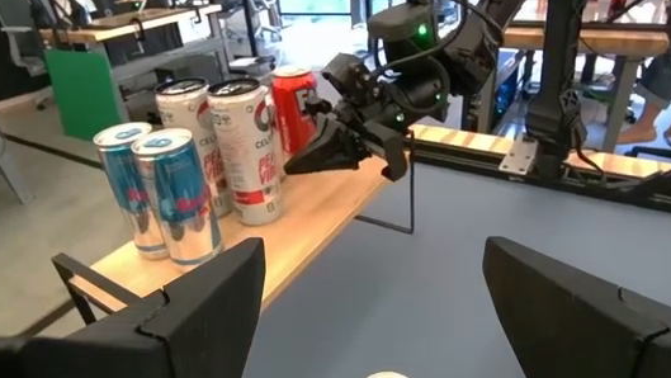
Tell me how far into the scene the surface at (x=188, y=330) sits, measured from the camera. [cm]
roughly 6.5 centimetres

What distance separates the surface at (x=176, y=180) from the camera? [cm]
roughly 34.4 centimetres

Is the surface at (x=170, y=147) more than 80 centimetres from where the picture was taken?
no

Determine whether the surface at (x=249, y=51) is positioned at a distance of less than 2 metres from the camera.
no

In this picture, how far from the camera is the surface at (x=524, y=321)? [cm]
roughly 8.7 centimetres

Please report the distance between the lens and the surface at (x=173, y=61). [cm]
roughly 223.0 centimetres

